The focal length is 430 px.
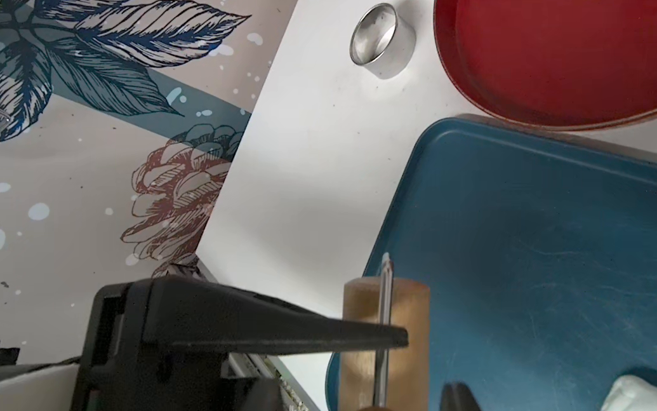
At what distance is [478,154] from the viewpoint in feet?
1.137

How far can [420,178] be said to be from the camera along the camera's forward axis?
38.9 cm

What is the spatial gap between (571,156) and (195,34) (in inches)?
23.45

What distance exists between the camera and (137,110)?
26.68 inches

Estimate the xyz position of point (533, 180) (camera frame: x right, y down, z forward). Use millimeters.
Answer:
(155, -18, 304)

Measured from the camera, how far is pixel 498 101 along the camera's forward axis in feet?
1.118

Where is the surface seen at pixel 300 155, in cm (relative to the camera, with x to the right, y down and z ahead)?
(-3.3, -6.3, 55.9)

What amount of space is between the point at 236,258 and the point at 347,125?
241 mm

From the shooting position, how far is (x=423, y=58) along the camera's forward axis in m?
0.430

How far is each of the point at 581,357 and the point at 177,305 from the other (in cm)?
23.9

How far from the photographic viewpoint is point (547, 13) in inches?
12.82

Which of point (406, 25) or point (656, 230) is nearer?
point (656, 230)

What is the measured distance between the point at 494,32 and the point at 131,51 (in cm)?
52.5

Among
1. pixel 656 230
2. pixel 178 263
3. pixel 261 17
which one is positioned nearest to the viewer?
pixel 656 230

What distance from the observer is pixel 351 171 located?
47.5cm

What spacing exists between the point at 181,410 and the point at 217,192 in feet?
2.120

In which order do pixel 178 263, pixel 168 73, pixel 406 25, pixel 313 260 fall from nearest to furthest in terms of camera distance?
pixel 406 25 → pixel 313 260 → pixel 168 73 → pixel 178 263

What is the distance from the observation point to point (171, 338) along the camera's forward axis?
0.145 m

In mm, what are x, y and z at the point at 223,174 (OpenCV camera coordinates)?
(-179, -56, 778)

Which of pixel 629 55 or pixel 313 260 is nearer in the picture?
pixel 629 55

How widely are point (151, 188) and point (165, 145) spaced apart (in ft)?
0.223

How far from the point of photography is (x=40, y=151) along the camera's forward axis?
0.635 metres

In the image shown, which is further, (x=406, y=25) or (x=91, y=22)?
(x=91, y=22)
